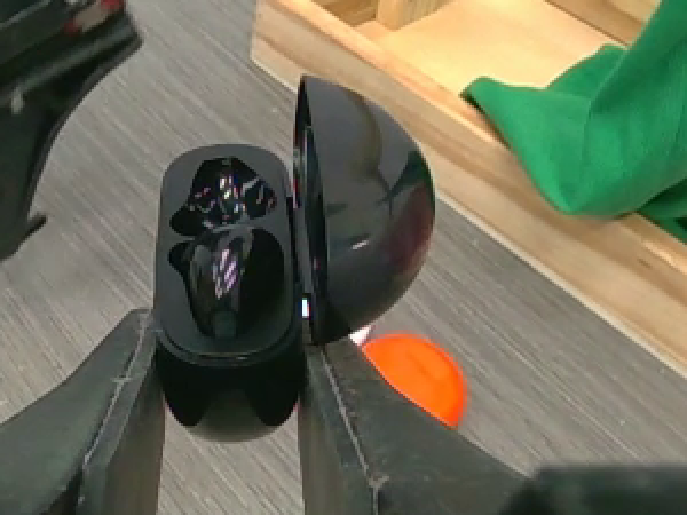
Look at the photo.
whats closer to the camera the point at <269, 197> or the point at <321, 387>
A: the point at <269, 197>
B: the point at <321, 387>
B
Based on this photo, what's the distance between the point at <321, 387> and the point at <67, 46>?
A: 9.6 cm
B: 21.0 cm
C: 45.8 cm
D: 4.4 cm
B
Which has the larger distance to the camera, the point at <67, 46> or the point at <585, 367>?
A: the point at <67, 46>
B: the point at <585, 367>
B
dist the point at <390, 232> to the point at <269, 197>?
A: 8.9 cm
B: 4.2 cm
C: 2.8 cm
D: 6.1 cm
C
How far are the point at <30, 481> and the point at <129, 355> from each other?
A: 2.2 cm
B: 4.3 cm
B
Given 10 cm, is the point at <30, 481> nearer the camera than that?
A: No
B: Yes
B
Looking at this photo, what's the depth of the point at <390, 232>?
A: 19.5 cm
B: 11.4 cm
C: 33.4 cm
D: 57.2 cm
B
